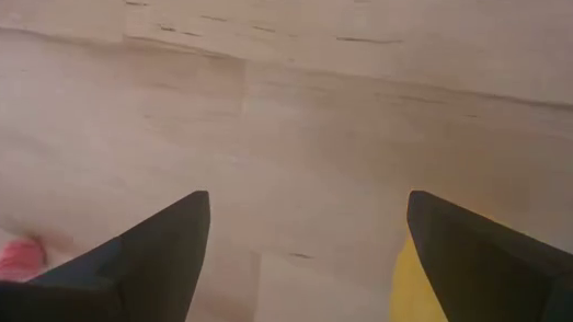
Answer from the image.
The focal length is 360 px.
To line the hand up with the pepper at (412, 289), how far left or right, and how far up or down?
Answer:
You point straight at the pepper at (412, 289) after moving 46 mm right and 57 mm down.
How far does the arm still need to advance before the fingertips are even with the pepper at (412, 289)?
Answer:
Projected onto the approach axis, the distance from the fingertips to the pepper at (412, 289) comes to 24 mm.
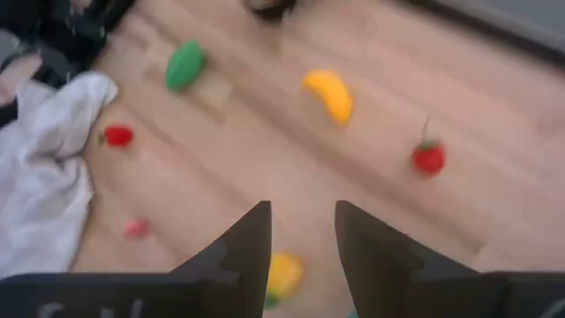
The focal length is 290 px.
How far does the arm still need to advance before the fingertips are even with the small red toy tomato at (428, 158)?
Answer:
Projected onto the approach axis, the distance from the fingertips to the small red toy tomato at (428, 158) comes to 240 mm.
